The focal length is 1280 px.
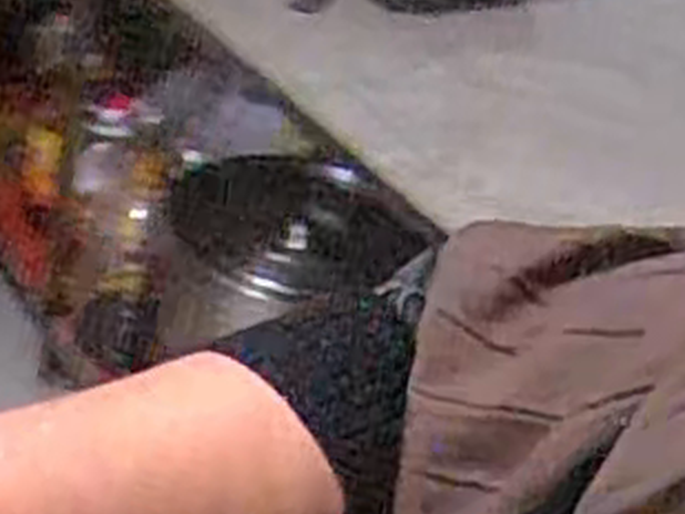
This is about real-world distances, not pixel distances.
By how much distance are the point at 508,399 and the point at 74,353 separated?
67.47 inches

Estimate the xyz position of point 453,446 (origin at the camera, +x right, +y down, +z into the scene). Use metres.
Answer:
(0.028, 0.049, 0.342)

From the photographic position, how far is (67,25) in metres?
1.869

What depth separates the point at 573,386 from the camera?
336mm

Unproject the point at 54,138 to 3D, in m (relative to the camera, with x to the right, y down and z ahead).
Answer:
(-0.441, -0.183, 1.925)

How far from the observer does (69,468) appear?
12.67 inches

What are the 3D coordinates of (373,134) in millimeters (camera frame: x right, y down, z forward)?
(29, -124, 1309)

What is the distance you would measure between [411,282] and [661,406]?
5.61 inches

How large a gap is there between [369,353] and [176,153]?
1.674 m

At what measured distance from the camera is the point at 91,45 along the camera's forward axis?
1.876 meters

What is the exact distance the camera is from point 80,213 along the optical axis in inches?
80.17

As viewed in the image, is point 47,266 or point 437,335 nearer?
point 437,335

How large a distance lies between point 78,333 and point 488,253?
163.0cm

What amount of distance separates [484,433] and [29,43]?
1.645m

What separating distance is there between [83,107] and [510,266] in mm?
1621

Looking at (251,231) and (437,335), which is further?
(251,231)

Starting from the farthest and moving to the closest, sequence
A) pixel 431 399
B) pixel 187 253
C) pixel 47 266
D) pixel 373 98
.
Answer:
pixel 47 266 → pixel 187 253 → pixel 373 98 → pixel 431 399

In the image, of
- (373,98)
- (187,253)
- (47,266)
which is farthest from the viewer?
(47,266)

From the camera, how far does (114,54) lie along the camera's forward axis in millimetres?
1862

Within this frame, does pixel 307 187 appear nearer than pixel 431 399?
No

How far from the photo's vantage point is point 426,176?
1285 mm

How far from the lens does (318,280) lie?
65.91 inches

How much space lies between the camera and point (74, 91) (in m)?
1.931
